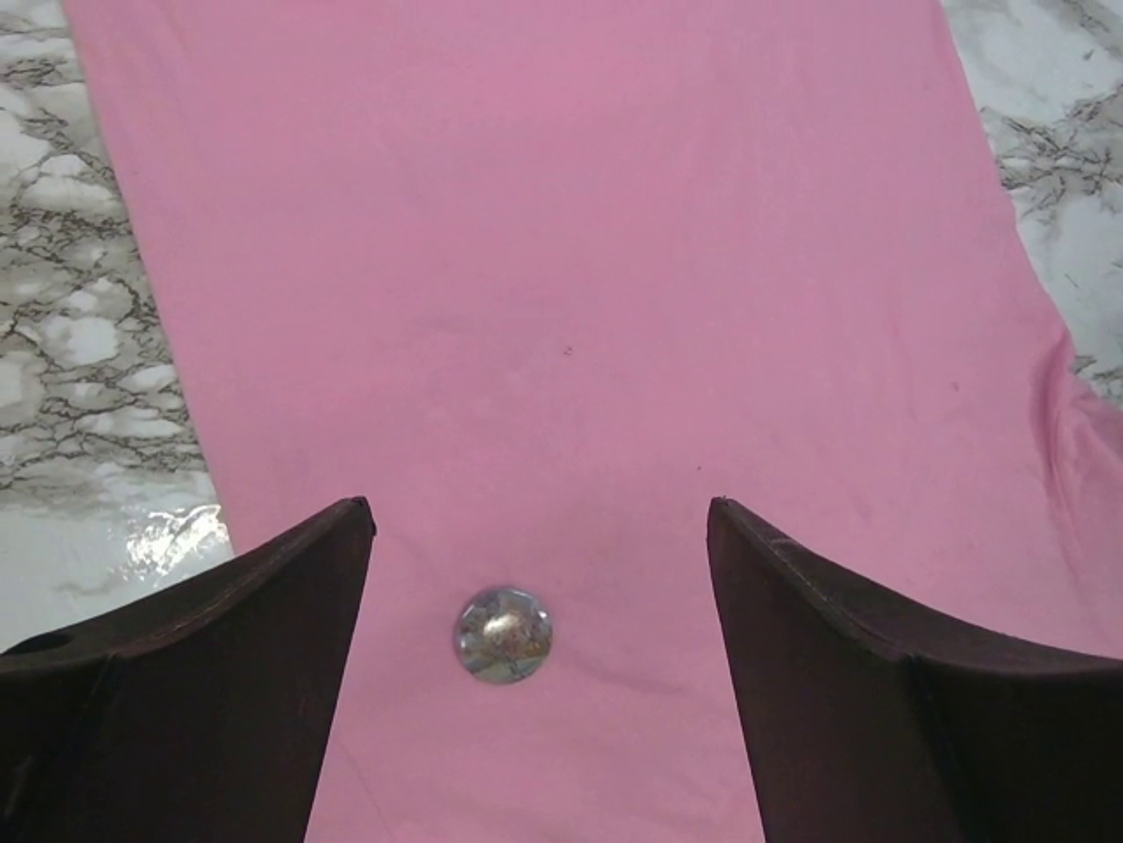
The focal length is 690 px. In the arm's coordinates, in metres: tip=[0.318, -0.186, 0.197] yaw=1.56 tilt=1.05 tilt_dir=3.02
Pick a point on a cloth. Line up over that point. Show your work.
Cloth: at (539, 276)
Where the gripper would land: (477, 532)
Offset right in the picture ≈ 0.028 m
Offset up in the picture ≈ 0.126 m
Picture right, in the arm's axes = (cos(yaw), sin(yaw)) = (cos(1.56), sin(1.56)) = (0.011, 1.000)
Picture up, in the arm's axes = (-sin(yaw), cos(yaw)) = (-1.000, 0.011)
Move = offset right × picture right + offset up × picture up = 0.028 × (0.011, 1.000) + 0.126 × (-1.000, 0.011) = (-0.126, 0.029) m
Target = tip + move = (0.318, -0.186) + (-0.126, 0.029) = (0.192, -0.157) m
Length of the move = √((-0.126)² + 0.029²) = 0.129 m
Lined up before moving (within 0.02 m)? 0.129 ≥ 0.02, so no
